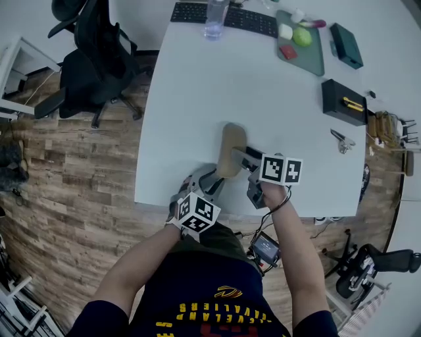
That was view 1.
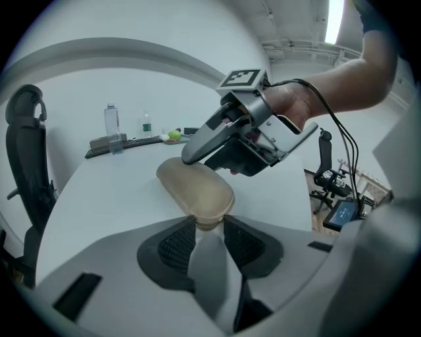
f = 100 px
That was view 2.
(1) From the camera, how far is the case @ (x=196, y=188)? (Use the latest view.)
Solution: 12.2cm.
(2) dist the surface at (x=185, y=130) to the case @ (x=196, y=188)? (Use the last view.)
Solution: 97.2cm.
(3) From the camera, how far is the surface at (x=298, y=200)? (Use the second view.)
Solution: 16.6cm.
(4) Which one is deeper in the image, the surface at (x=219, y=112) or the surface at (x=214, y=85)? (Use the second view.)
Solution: The surface at (x=214, y=85).
